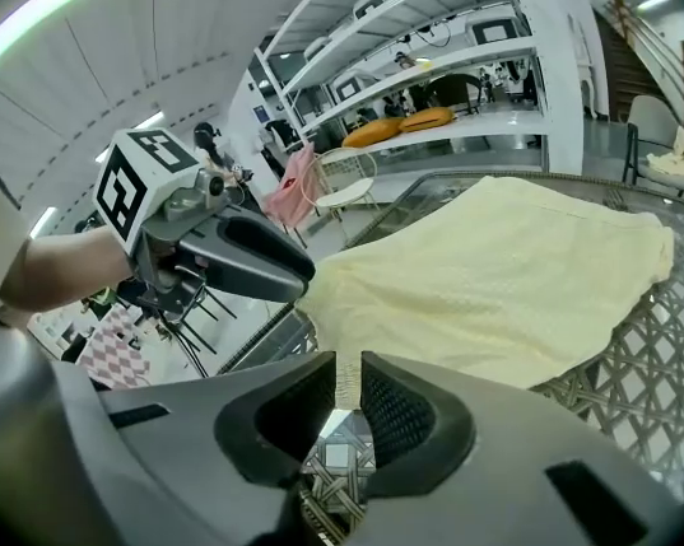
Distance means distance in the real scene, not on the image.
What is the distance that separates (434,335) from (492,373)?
55 mm

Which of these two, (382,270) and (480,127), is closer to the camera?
(382,270)

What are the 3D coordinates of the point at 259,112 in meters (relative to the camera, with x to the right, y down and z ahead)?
(-2.062, -3.899, 3.602)

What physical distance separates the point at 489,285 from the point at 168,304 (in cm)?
28.7

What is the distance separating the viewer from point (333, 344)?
0.183m

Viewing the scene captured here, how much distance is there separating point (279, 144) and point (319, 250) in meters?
3.916

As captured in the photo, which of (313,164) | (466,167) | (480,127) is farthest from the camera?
(313,164)

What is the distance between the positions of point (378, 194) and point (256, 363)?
5.957 feet

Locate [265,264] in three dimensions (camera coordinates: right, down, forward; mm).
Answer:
(-58, -6, 141)

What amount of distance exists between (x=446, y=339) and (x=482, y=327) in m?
0.032

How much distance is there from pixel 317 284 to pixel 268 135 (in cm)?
529.0

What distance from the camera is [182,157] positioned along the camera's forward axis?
0.120 m

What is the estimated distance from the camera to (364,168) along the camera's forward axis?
2.199m

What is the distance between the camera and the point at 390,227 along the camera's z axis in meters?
0.347

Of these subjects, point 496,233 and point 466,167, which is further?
point 466,167

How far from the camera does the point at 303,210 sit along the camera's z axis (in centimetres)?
182.4

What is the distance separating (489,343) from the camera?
0.125m

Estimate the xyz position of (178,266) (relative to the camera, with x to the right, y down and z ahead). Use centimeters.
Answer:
(-12.0, -0.3, 11.7)

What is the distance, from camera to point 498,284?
0.153 meters

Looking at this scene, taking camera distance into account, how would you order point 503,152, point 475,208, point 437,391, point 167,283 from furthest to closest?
1. point 503,152
2. point 475,208
3. point 167,283
4. point 437,391

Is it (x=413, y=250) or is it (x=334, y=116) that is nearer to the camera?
(x=413, y=250)

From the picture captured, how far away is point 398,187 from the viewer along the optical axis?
1.672 meters

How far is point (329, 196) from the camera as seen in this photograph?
1.270 m
